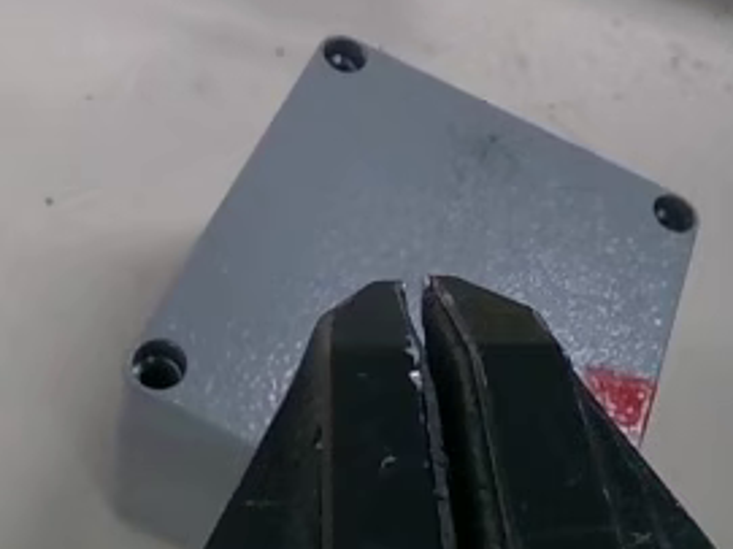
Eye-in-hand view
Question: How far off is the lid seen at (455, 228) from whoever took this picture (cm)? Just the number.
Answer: 16.8

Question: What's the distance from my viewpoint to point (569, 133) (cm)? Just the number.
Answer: 26.0

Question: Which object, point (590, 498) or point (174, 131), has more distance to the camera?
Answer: point (174, 131)

